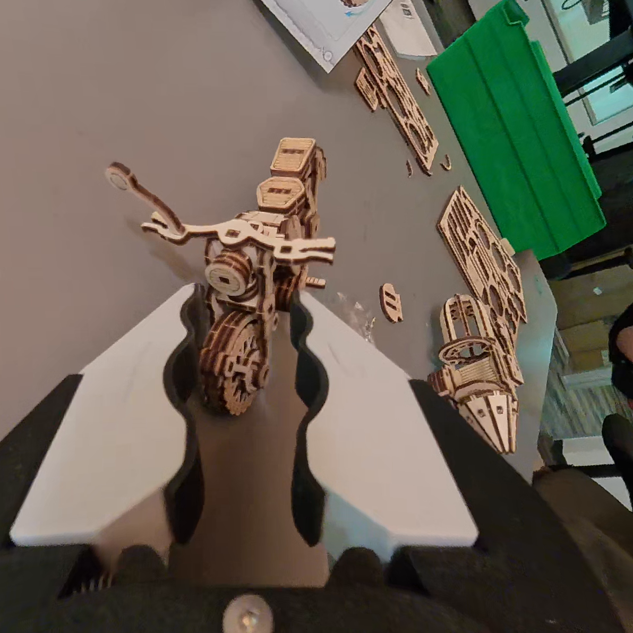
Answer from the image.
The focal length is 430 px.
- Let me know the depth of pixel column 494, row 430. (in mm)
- Approximately 269 millimeters
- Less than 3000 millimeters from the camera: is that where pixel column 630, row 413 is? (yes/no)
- No
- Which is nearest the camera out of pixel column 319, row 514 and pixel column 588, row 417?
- Pixel column 319, row 514
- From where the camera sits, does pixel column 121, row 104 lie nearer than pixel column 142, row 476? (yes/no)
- No
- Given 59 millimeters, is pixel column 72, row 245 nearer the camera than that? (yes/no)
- No
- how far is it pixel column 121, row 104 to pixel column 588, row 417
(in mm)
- Approximately 4736 millimeters
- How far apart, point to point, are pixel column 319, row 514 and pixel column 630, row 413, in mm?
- Approximately 5753 millimeters
